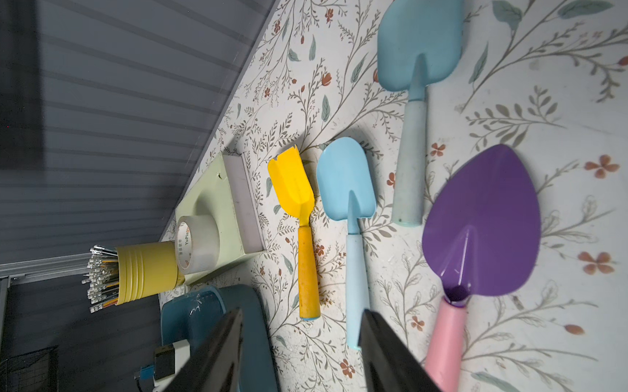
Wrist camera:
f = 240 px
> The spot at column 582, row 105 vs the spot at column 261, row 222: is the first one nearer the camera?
yes
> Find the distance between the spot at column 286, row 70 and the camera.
357 mm
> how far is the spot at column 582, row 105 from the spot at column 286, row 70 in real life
313 mm
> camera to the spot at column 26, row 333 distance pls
624 mm
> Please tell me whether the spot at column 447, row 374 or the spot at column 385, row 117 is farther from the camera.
the spot at column 385, row 117
